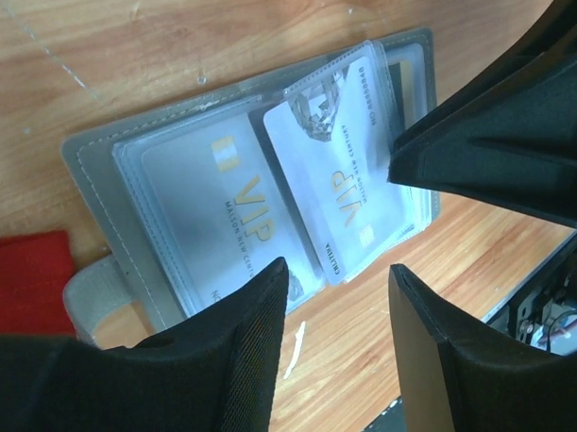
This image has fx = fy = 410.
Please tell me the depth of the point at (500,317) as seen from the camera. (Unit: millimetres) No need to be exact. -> 349 millimetres
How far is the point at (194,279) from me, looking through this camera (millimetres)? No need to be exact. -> 155 millimetres
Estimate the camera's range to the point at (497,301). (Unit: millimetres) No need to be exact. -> 331 millimetres
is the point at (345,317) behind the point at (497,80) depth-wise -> yes
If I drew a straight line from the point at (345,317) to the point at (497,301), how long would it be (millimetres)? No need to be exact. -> 181 millimetres
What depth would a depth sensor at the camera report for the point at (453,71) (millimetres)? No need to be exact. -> 208 millimetres
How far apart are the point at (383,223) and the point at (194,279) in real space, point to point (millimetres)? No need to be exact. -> 92 millimetres
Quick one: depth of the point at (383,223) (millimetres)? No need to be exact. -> 195 millimetres
